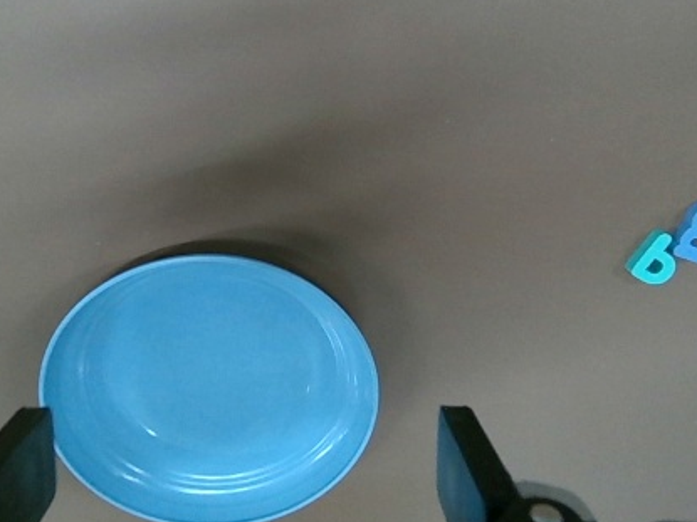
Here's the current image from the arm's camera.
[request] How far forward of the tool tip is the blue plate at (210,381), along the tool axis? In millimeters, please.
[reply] About 228 mm
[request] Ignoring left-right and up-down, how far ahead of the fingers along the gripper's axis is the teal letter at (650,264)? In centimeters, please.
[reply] About 22.3 cm
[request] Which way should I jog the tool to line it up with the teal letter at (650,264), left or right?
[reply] Right
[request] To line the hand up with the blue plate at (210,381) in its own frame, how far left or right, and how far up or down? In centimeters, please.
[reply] 3.8 cm left, 8.5 cm down
